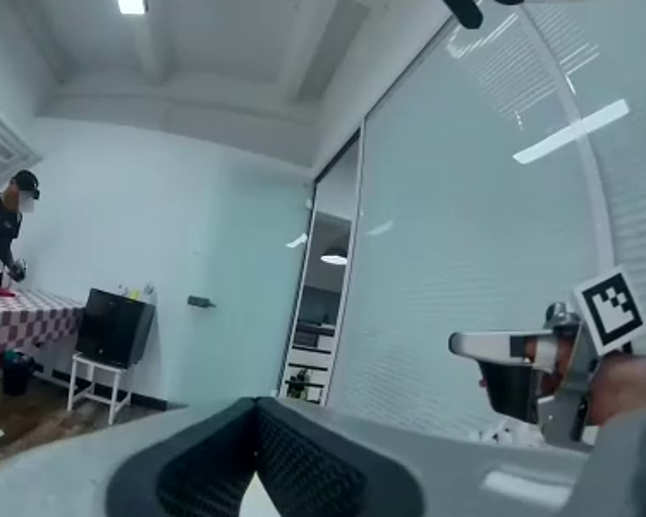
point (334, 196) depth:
2.45m
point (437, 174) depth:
0.96m
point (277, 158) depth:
2.46m
